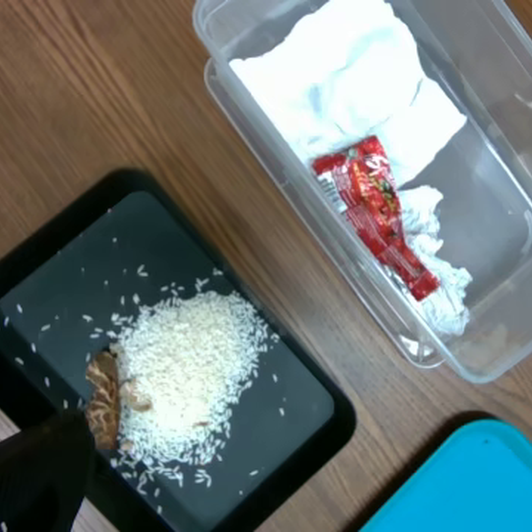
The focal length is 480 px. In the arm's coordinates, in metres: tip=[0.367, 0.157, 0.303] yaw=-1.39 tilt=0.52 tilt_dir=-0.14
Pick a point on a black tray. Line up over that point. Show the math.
Black tray: pixel (120, 231)
Where the gripper would land: (255, 322)
Gap right in the picture ≈ -0.109 m
Gap up in the picture ≈ 0.072 m
Picture right, in the arm's axes = (cos(yaw), sin(yaw)) = (cos(-1.39), sin(-1.39)) = (0.180, -0.984)
Picture up, in the arm's axes = (-sin(yaw), cos(yaw)) = (0.984, 0.180)
Move = gap right · picture right + gap up · picture up = -0.109 · (0.180, -0.984) + 0.072 · (0.984, 0.180) = (0.051, 0.120) m
Goal = tip + move = (0.367, 0.157) + (0.051, 0.120) = (0.418, 0.277) m
Length of the move = √(0.051² + 0.120²) = 0.130 m
Lined up before moving (within 0.02 m)? 0.130 ≥ 0.02, so no
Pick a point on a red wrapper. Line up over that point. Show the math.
Red wrapper: pixel (353, 172)
Where the gripper would land: (255, 322)
Gap right in the picture ≈ 0.073 m
Gap up in the picture ≈ 0.120 m
Picture right, in the arm's axes = (cos(yaw), sin(yaw)) = (cos(-1.39), sin(-1.39)) = (0.180, -0.984)
Picture up, in the arm's axes = (-sin(yaw), cos(yaw)) = (0.984, 0.180)
Move = gap right · picture right + gap up · picture up = 0.073 · (0.180, -0.984) + 0.120 · (0.984, 0.180) = (0.131, -0.050) m
Goal = tip + move = (0.367, 0.157) + (0.131, -0.050) = (0.498, 0.107) m
Length of the move = √(0.131² + (-0.050)²) = 0.140 m
Lined up before moving (within 0.02 m)? 0.140 ≥ 0.02, so no
